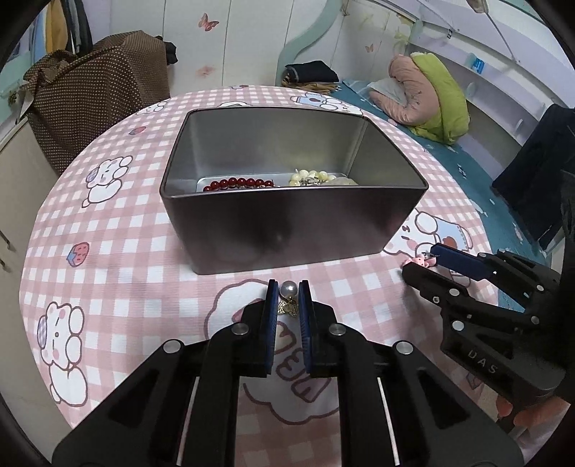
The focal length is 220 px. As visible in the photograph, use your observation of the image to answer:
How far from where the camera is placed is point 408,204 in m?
0.117

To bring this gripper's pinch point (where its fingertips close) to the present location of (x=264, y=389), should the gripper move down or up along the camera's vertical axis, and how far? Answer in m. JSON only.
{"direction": "down", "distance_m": 0.051}

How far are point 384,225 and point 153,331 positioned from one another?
15.7 centimetres

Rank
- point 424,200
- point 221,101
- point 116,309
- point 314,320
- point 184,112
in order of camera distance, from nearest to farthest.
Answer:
point 314,320
point 116,309
point 424,200
point 184,112
point 221,101

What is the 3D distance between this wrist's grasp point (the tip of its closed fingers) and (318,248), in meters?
0.031

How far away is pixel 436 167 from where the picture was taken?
10.89 inches

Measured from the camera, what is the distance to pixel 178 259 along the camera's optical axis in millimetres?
135

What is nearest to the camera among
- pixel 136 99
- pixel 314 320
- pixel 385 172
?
pixel 314 320

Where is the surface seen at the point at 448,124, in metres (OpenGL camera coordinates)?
(0.999, 0.667, -0.981)

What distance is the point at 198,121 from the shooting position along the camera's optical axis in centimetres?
13.8

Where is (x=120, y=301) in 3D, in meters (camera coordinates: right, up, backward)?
(-0.109, -0.046, -0.108)

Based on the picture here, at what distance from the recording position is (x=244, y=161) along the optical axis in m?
0.179

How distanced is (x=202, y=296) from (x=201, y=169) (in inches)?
4.22

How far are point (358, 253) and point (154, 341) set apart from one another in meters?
0.147

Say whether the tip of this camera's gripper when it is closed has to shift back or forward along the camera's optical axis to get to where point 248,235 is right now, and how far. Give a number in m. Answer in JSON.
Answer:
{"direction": "back", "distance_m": 0.022}

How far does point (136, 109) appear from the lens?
0.510m

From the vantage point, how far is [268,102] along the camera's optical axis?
0.319m

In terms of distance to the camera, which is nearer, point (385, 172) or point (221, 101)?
point (385, 172)

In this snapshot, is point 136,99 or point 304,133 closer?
point 304,133

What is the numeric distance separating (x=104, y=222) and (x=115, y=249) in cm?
3.5

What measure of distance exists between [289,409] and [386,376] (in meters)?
0.063

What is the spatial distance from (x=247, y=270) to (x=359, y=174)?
129 millimetres

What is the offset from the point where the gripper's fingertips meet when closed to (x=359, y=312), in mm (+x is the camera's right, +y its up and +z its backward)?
(46, -18, 0)

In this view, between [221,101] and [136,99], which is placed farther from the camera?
[136,99]

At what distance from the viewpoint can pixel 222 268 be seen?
0.130m

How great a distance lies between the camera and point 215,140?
0.155m

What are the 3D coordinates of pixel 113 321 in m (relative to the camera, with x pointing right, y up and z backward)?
(-0.112, -0.058, -0.099)
